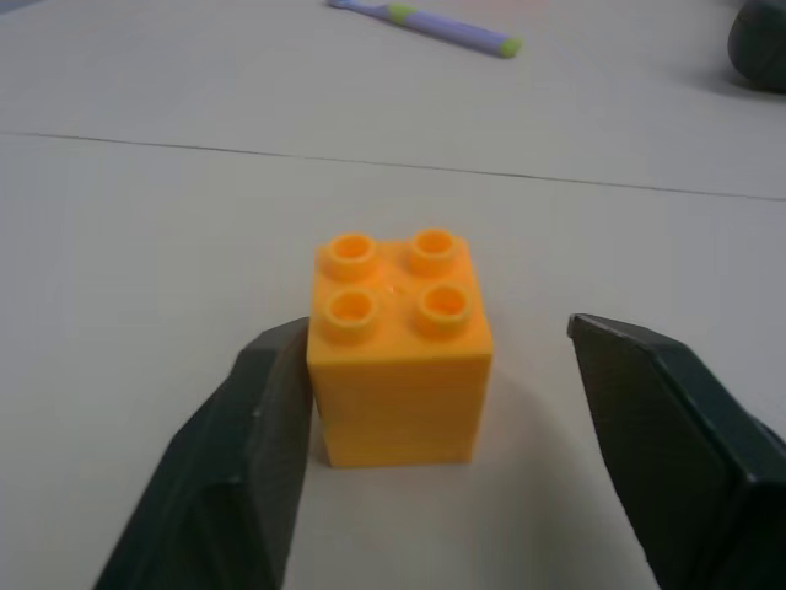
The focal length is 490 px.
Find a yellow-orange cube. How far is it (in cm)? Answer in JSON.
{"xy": [398, 349], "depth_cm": 8.1}
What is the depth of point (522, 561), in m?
0.09
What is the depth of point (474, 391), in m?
0.09
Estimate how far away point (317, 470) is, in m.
0.10
